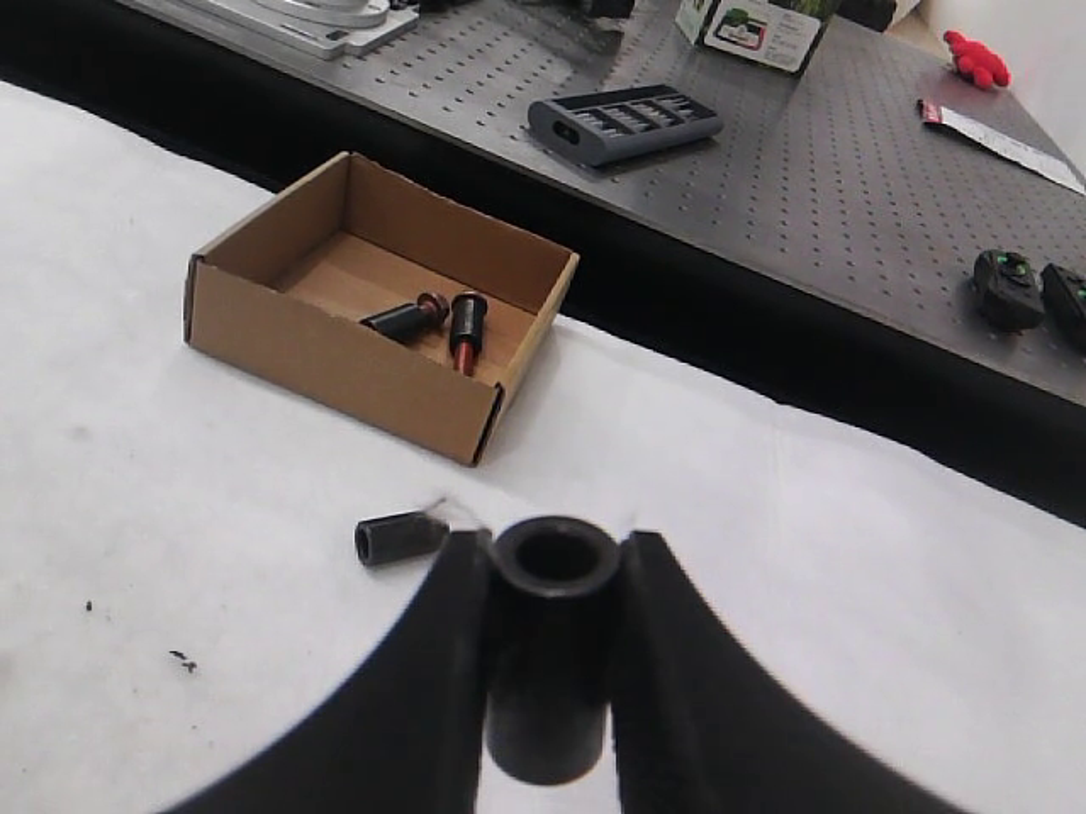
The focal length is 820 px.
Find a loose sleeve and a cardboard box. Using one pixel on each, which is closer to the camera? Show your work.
Loose sleeve: pixel (396, 541), depth ≈ 32.9 cm
Cardboard box: pixel (331, 358), depth ≈ 37.7 cm
Comparison: 32.9 < 37.7
Closer: loose sleeve
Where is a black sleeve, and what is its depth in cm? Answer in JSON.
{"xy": [545, 672], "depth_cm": 10.6}
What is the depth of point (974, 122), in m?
1.131
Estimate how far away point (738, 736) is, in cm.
7.1
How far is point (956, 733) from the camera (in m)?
0.361
